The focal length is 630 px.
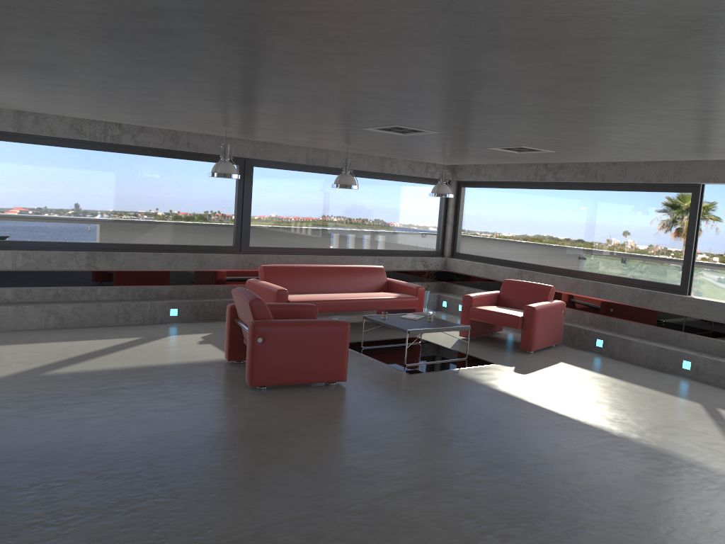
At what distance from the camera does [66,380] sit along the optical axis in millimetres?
6014

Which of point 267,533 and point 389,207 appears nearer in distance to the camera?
point 267,533

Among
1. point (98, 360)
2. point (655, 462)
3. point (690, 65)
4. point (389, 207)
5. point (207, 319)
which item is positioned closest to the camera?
point (690, 65)

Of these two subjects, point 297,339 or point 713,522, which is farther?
point 297,339

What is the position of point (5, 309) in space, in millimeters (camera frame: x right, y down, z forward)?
(-4429, 461, 7785)

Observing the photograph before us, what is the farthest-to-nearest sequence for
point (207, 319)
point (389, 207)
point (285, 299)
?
1. point (389, 207)
2. point (207, 319)
3. point (285, 299)

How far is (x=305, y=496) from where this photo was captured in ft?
13.1

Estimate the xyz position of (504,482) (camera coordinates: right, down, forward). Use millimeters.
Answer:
(996, 1478, 4407)

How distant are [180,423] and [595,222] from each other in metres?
7.12

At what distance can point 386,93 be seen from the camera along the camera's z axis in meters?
4.36

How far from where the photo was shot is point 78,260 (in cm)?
848

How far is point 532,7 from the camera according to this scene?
2355mm

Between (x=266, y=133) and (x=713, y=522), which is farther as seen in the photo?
(x=266, y=133)

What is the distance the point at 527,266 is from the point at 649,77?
7561 millimetres

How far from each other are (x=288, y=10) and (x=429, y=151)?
6020mm

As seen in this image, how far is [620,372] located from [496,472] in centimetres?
404

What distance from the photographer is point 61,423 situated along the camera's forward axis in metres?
4.92

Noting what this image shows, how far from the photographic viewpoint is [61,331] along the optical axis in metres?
7.99

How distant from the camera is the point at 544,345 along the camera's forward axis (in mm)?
8843

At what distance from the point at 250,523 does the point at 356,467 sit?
105cm

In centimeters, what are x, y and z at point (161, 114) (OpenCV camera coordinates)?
(-207, -162, 646)

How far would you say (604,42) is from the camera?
275 centimetres

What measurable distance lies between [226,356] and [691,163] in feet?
21.1
